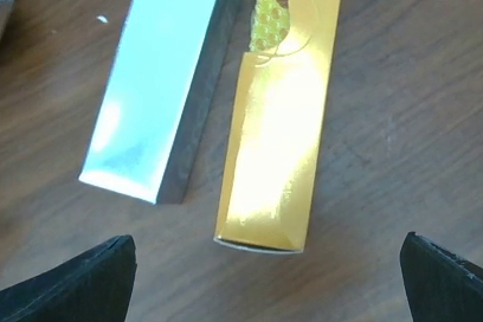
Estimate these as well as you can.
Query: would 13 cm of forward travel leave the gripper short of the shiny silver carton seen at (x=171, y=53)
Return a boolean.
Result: false
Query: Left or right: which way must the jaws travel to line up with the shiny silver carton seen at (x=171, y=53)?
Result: That's left.
